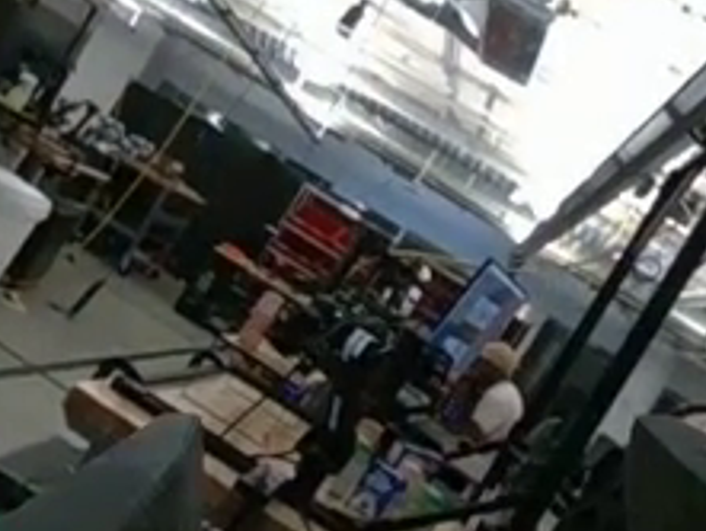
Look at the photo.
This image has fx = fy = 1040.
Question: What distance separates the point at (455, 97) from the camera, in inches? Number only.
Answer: 214.1

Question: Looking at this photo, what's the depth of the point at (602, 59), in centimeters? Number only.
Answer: 517.7

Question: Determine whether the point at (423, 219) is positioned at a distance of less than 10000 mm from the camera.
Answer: Yep.

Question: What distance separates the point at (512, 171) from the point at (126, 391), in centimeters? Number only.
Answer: 383.3

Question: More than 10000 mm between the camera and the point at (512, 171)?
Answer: Nope.

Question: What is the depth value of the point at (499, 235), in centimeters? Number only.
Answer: 550.0

